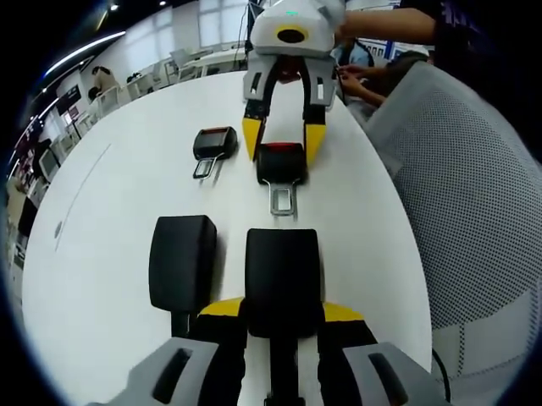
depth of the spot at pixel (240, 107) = 0.288 meters
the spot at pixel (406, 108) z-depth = 0.194 meters
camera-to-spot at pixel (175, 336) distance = 0.097 meters
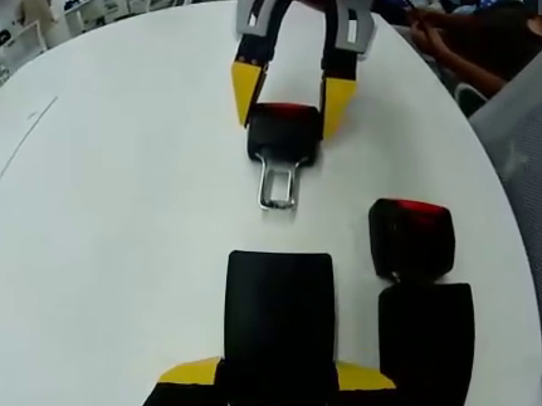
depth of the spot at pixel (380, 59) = 0.322 meters
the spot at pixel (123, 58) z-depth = 0.317 meters
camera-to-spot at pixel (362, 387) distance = 0.072 meters
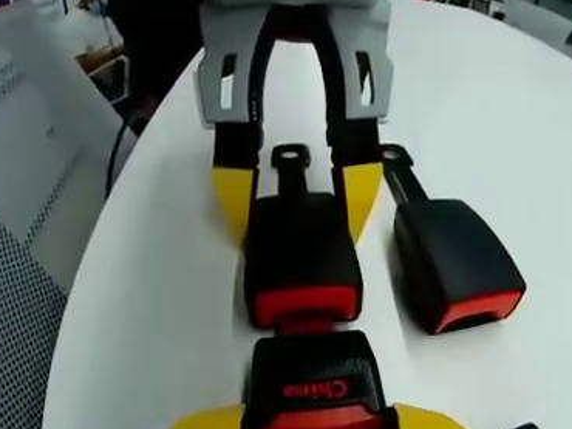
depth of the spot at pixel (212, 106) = 0.155 meters
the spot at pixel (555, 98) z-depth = 0.396 meters
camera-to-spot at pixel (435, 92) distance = 0.352 meters
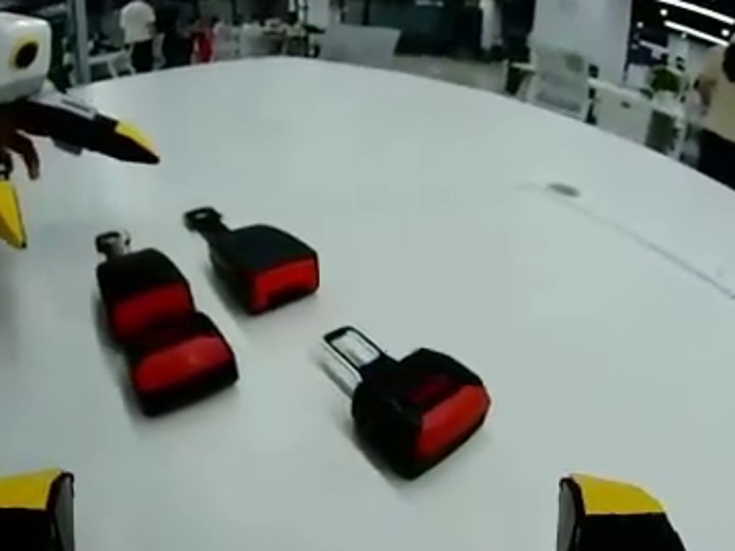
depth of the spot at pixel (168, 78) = 1.135 meters
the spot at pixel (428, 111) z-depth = 0.803 meters
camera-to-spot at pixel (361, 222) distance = 0.378 meters
